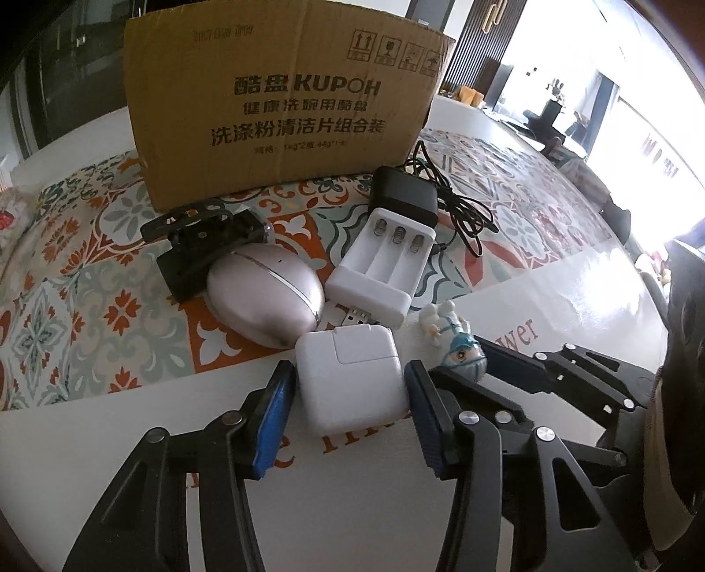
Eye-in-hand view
proximity winner the cardboard box vs the black adapter: The cardboard box.
the white charger block at (375, 279) - width: 4.6 cm.
the black adapter at (410, 195) ↔ the white charger block at (375, 279) distance: 7.5 cm.
range to the white charger block at (375, 279): 15.6 cm.
